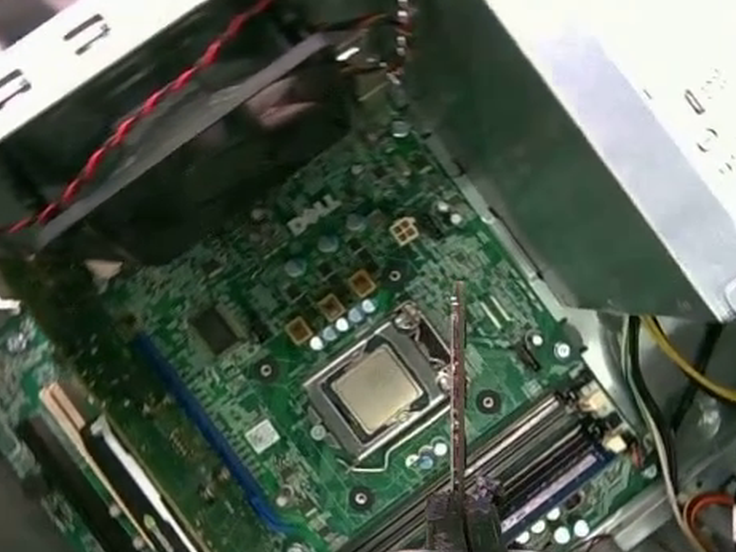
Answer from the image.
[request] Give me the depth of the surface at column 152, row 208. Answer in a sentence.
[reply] The range from the camera to the surface at column 152, row 208 is 20.5 centimeters.
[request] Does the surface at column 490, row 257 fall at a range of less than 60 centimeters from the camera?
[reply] yes
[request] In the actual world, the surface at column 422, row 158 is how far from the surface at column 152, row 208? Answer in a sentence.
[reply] The surface at column 152, row 208 lies at a distance from the surface at column 422, row 158 of about 14.1 centimeters.
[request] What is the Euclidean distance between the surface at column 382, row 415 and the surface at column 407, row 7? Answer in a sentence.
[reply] distance from the surface at column 382, row 415 to the surface at column 407, row 7 is roughly 17.6 centimeters
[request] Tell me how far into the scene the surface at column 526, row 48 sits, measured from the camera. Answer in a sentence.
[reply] Along the camera's viewing axis, the surface at column 526, row 48 is 16.2 centimeters out.
